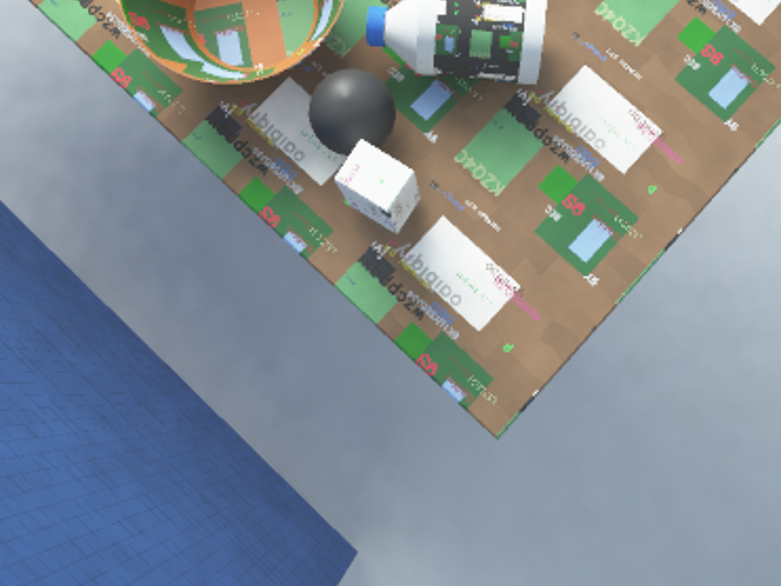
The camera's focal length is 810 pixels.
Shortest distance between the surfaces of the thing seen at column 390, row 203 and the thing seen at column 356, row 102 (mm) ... 6 mm
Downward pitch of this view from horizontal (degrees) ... 82°
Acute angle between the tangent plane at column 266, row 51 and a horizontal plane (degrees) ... 1°
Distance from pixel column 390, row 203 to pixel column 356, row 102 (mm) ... 87 mm
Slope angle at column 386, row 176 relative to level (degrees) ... 0°
